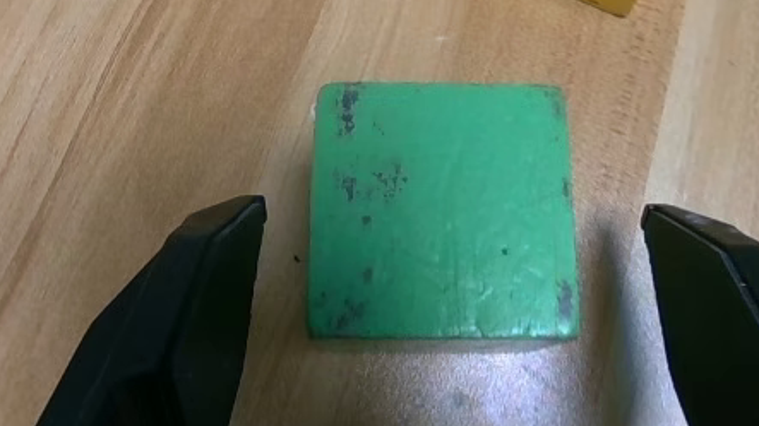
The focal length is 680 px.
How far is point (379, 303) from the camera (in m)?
0.095
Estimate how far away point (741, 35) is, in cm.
15.6
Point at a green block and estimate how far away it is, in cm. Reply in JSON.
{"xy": [442, 216], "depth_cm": 9.8}
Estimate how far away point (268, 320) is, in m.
0.132
